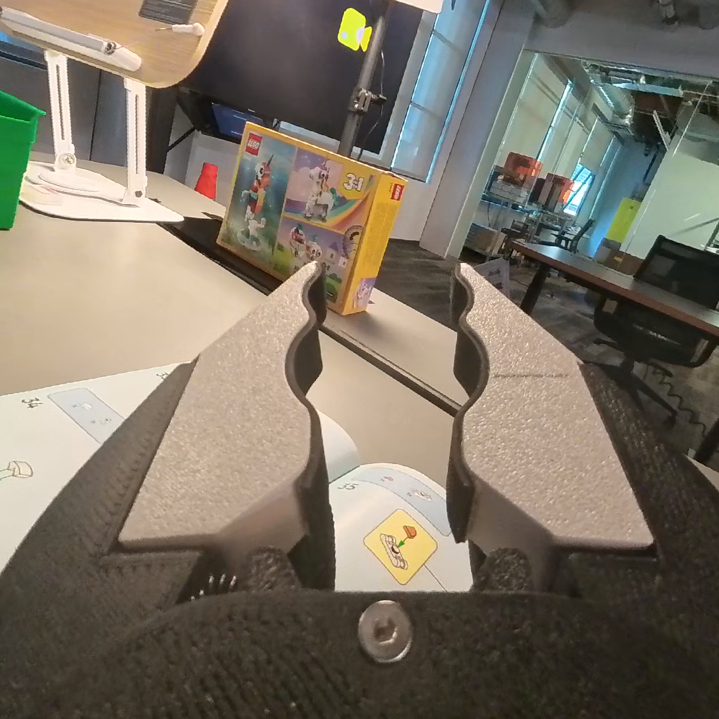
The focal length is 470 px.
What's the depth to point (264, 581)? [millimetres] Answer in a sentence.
Point (264, 581) lies at roughly 62 millimetres from the camera.

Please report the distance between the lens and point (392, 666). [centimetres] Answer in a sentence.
From the lens, point (392, 666) is about 5.1 centimetres away.

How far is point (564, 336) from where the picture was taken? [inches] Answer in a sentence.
Looking through the camera, point (564, 336) is about 149.9 inches away.

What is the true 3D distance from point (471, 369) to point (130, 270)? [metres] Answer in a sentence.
The estimated distance from point (130, 270) to point (471, 369) is 0.383 metres.

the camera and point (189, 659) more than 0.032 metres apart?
yes

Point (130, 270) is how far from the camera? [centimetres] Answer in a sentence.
In this image, the depth of point (130, 270) is roughly 40.6 centimetres.

